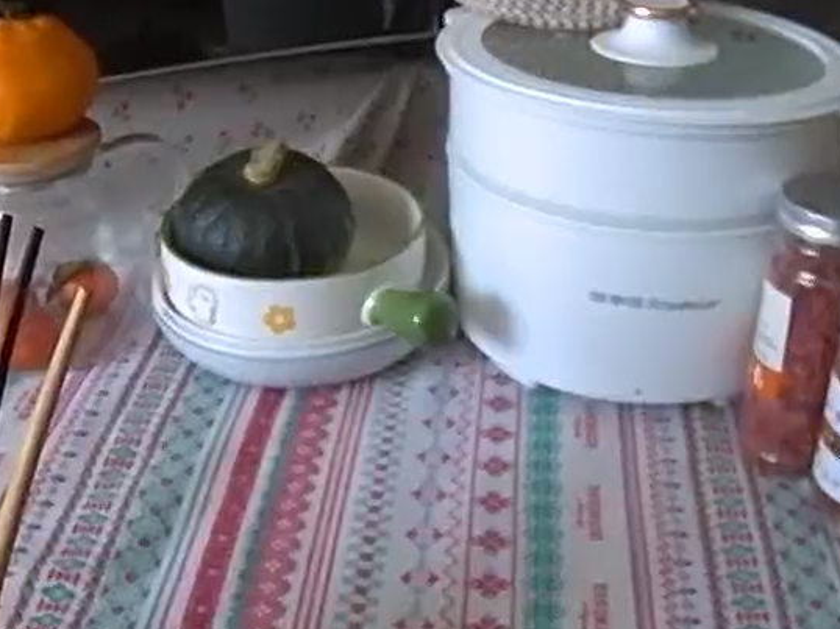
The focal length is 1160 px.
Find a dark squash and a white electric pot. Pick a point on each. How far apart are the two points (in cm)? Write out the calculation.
Dark squash: pixel (288, 259), depth ~ 61.3 cm
White electric pot: pixel (642, 213), depth ~ 56.7 cm
Offset across the image ~ 18.7 cm
Depth offset = 61.3 - 56.7 = 4.6 cm
Distance = sqrt(offset across the image**2 + depth offset**2) = sqrt(18.7**2 + 4.6**2) = 19.3 cm
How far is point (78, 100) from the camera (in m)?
0.610
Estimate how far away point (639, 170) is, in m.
0.554
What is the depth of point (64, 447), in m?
0.582
